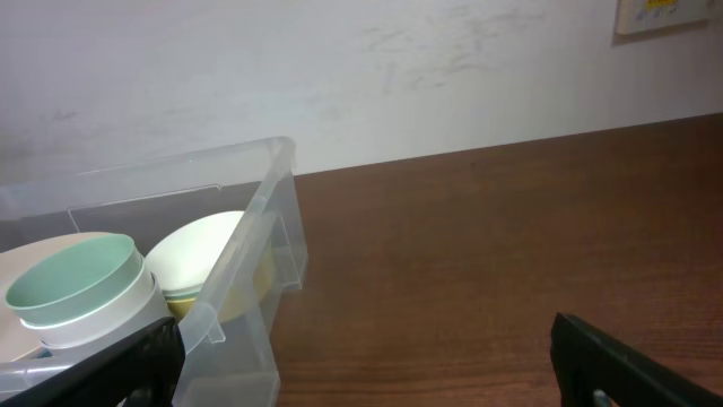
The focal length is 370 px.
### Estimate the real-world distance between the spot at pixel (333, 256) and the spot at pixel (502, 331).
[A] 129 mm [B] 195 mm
B

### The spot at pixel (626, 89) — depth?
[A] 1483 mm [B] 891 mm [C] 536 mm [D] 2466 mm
C

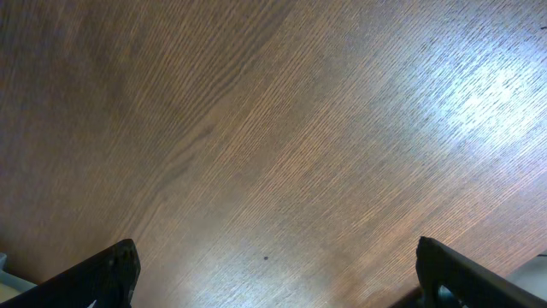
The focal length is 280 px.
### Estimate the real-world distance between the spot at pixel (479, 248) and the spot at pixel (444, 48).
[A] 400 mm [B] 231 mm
B

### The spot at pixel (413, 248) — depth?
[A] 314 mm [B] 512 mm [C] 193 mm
A

